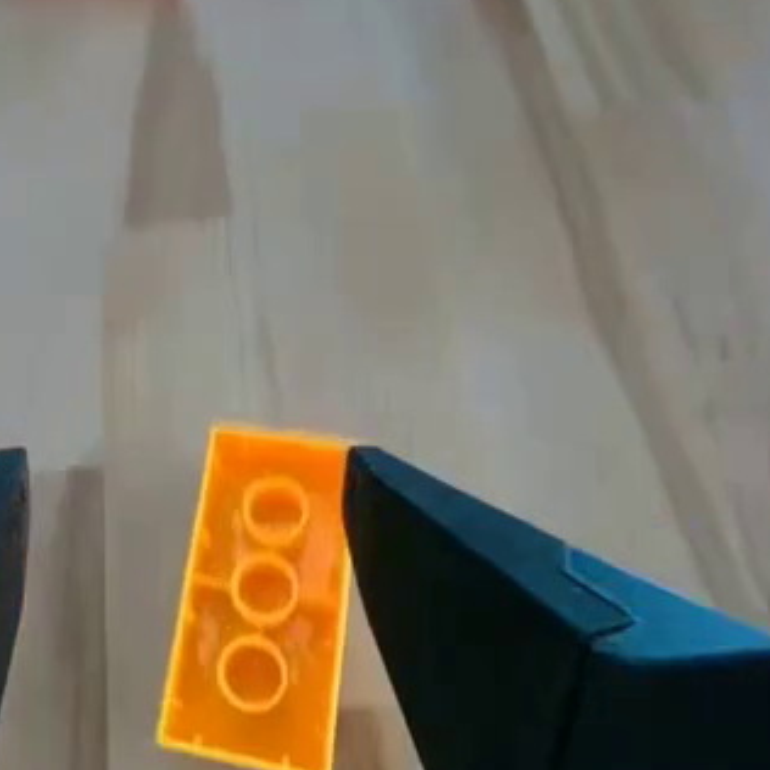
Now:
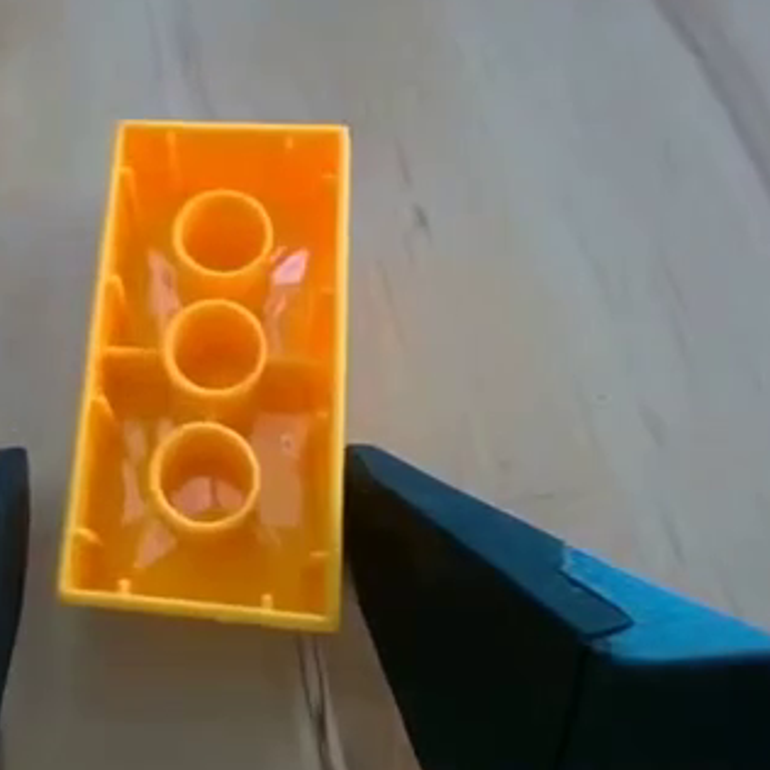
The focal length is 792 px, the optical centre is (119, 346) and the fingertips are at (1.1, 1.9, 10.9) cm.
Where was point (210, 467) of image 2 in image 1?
[256, 667]
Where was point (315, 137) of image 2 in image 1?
[336, 451]
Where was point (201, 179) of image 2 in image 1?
[263, 467]
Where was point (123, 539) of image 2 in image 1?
[198, 708]
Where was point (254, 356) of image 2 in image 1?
[289, 596]
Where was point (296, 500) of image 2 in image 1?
[308, 696]
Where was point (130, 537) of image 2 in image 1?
[203, 707]
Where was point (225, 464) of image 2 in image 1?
[265, 666]
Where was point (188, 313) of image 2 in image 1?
[249, 562]
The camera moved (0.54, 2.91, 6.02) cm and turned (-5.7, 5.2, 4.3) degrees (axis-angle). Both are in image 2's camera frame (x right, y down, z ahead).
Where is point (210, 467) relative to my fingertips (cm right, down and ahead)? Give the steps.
Match in image 1: (256, 667)
Lens distortion: small
Corrected for the turn = (256, 667) rotated by (5.7, -5.2, -4.3) degrees = (199, 567)
Disparity in y = 567 - 467 = 100 px
Pixels from centre = 567 - 346 = 221 px
Depth = (focal length * move down - pixels from centre * move ahead) / disparity = (792 * 2.91 - 221 * 6.02) / 100 = (2304.72 - 1330.42) / 100 = 974.3 / 100 = 9.7 cm
Right of the camera = (x - centre x) * depth / focal length = (210 - 119) * 9.7 / 792 = 1.1 cm
Down from the camera = (y - centre y) * depth / focal length = (467 - 346) * 9.7 / 792 = 1.5 cm
From the fingertips = (right, down, depth) - fingertips = (1.1, 1.5, 9.7) - (1.1, 1.9, 10.9) = (0.0, -0.4, -1.2) cm
Is that point where the fingertips would close? yes
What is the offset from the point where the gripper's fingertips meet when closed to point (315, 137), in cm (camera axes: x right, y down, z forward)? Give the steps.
Match in image 1: (336, 451)
Lens distortion: small
Corrected for the turn = (336, 451) rotated by (5.7, -5.2, -4.3) degrees = (263, 357)
Disparity in y = 357 - 137 = 220 px
Pixels from centre = 357 - 346 = 11 px
Depth = (focal length * move down - pixels from centre * move ahead) / disparity = (792 * 2.91 - 11 * 6.02) / 220 = (2304.72 - 66.22) / 220 = 2238.5 / 220 = 10.2 cm
Right of the camera = (x - centre x) * depth / focal length = (315 - 119) * 10.2 / 792 = 2.5 cm
Down from the camera = (y - centre y) * depth / focal length = (137 - 346) * 10.2 / 792 = -2.7 cm
From the fingertips = (right, down, depth) - fingertips = (2.5, -2.7, 10.2) - (1.1, 1.9, 10.9) = (1.4, -4.6, -0.7) cm
Is that point where the fingertips would close? no
